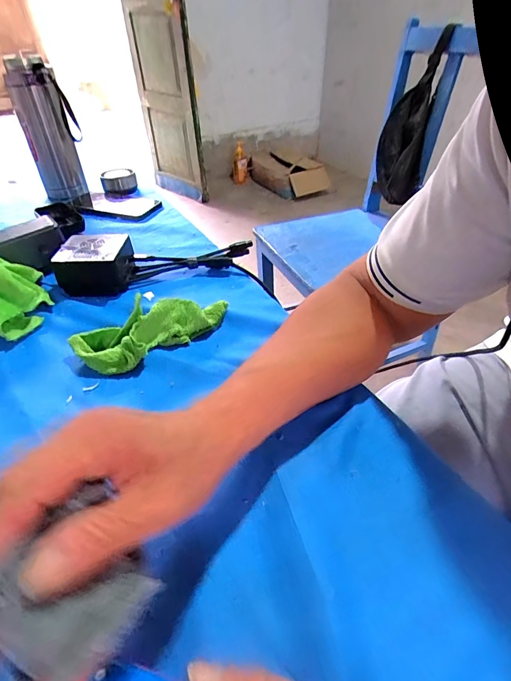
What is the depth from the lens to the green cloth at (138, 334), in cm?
38.4
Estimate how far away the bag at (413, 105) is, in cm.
91.8
